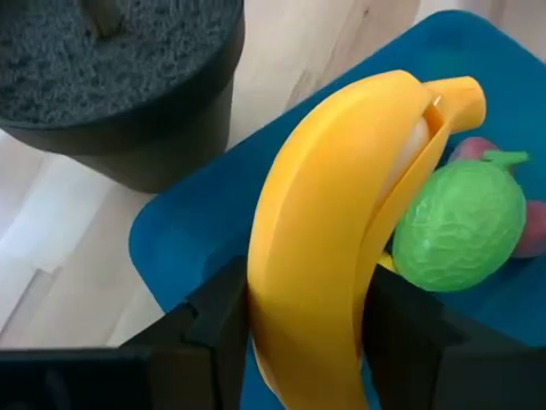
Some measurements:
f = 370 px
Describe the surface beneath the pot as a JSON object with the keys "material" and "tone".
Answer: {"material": "wood or wood-look", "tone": "light"}
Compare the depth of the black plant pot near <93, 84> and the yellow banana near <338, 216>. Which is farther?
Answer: The black plant pot.
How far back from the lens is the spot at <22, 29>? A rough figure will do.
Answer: 158 millimeters.
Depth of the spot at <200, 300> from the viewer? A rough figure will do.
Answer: 75 millimeters.
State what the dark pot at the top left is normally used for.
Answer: Holding a plant.
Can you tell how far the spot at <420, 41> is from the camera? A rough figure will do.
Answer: 241 millimeters.
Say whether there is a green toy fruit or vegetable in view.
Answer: Yes, there is.
